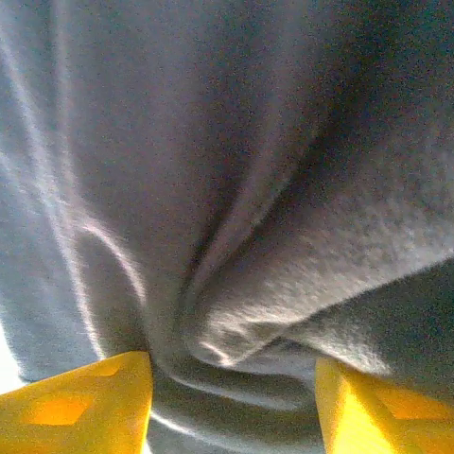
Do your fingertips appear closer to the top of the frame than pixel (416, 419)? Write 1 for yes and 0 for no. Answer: 1
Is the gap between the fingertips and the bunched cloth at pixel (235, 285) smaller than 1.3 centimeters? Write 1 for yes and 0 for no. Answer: 0
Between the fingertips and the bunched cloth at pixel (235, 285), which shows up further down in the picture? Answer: the fingertips
